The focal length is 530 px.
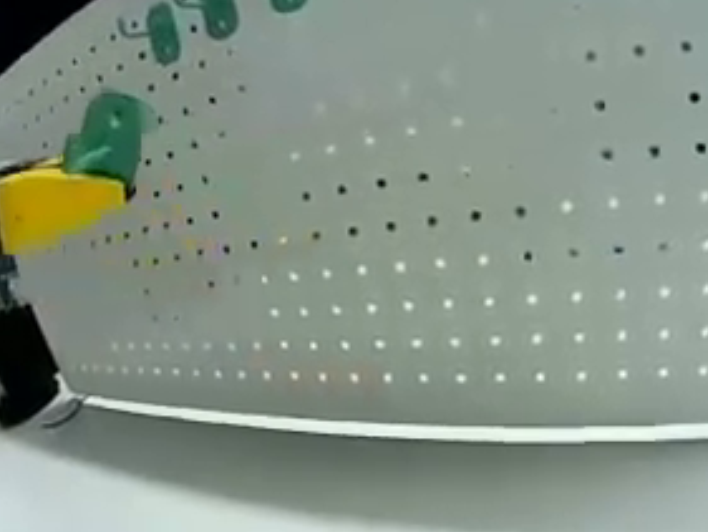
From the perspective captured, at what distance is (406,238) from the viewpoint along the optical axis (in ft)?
1.03

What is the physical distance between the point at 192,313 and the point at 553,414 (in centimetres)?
28.2

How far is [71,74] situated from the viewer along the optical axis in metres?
0.38

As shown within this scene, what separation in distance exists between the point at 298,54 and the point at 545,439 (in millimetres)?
287

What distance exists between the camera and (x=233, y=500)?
33.9 centimetres

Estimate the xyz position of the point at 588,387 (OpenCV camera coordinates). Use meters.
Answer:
(0.144, 0.071, 0.298)

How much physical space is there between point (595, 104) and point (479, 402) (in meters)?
0.20

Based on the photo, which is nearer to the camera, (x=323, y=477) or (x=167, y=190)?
(x=323, y=477)

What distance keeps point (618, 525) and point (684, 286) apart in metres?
0.14

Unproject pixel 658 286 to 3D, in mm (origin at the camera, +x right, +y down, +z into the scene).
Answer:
(168, 8, 260)

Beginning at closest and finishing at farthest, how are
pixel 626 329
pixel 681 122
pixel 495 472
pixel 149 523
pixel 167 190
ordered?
pixel 681 122 < pixel 626 329 < pixel 495 472 < pixel 149 523 < pixel 167 190

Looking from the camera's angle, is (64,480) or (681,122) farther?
(64,480)

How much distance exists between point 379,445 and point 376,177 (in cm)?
18.9

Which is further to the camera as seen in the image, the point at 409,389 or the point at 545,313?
the point at 409,389

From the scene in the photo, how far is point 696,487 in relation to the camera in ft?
0.78

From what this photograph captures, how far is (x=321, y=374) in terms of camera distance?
381 millimetres

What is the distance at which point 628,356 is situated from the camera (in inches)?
11.05

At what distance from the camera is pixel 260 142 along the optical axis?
332 millimetres

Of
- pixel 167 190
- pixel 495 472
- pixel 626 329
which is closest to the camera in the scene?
pixel 626 329

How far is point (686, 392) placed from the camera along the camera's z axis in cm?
27.1

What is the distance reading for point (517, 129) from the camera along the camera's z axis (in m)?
0.27

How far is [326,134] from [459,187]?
0.09 meters

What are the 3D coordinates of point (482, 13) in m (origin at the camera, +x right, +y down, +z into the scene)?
(0.067, -0.132, 0.250)
